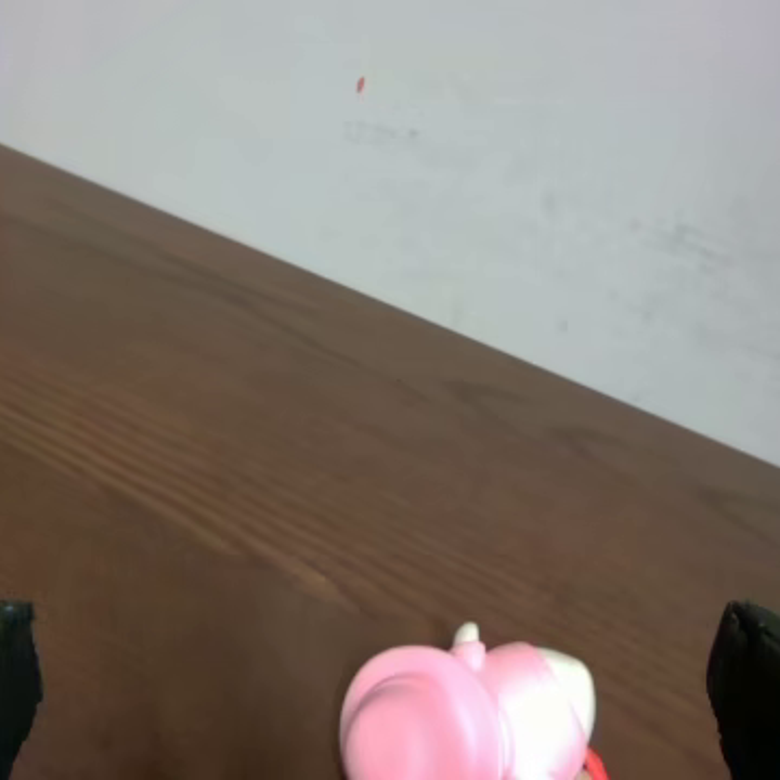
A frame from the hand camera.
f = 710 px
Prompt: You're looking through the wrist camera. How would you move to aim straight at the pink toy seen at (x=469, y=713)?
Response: 3.5 centimetres to the right, 12.4 centimetres down

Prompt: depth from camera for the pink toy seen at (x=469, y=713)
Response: 23.0 centimetres

